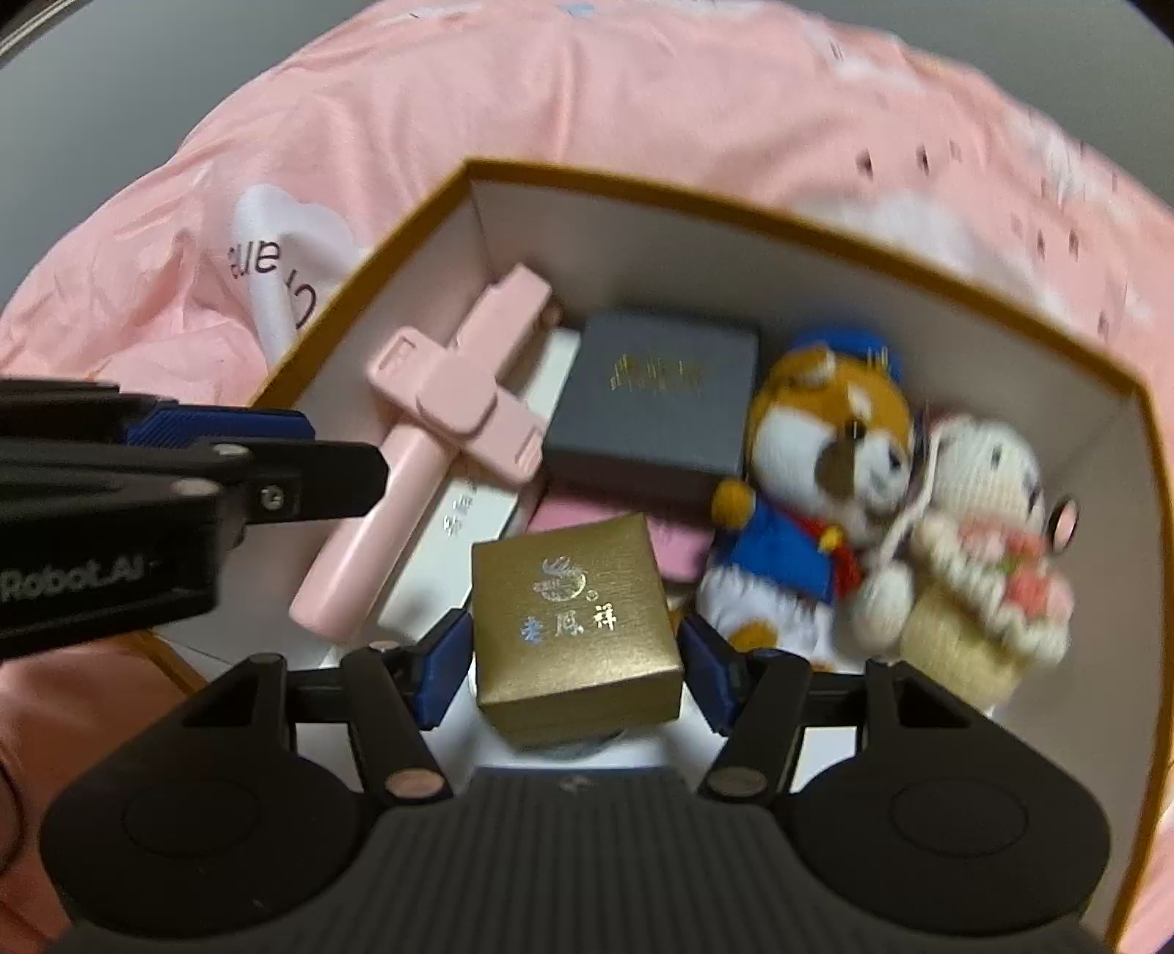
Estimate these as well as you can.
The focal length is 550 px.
Prompt: If the crocheted doll and the white flat packet at pixel (477, 514) were accidentally swapped, on which side of the white flat packet at pixel (477, 514) would the crocheted doll then be, left or right?
(A) right
(B) left
Response: (B) left

Prompt: Nudging the crocheted doll so it sits further from the image's vertical centre line means moving it which way, right or left?
(A) right
(B) left
Response: (A) right

Prompt: Turning the camera which way, left or right, would succeed in moving the tiger plush toward the centre of the frame?
(A) right
(B) left
Response: (A) right

Prompt: If this image were shown on a transparent display and viewed from its front, is the tiger plush to the left or right of the white flat packet at pixel (477, 514)?
(A) left
(B) right
Response: (B) right

